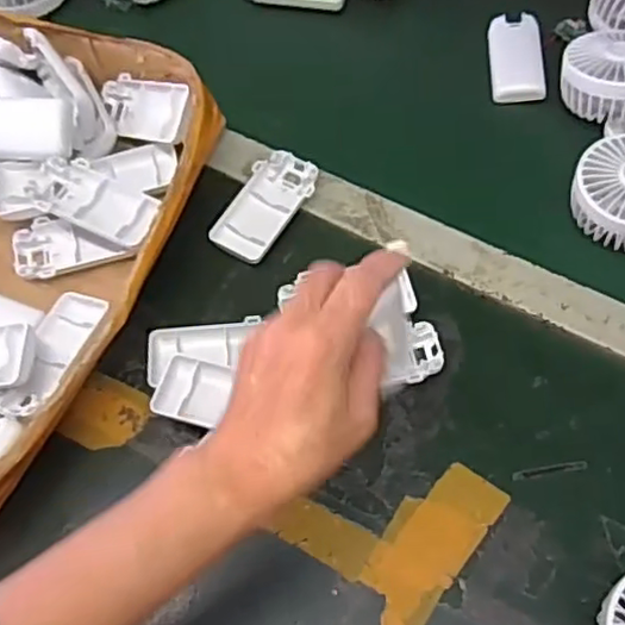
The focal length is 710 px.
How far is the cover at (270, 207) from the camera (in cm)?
55.4
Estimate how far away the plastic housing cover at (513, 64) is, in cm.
62.4
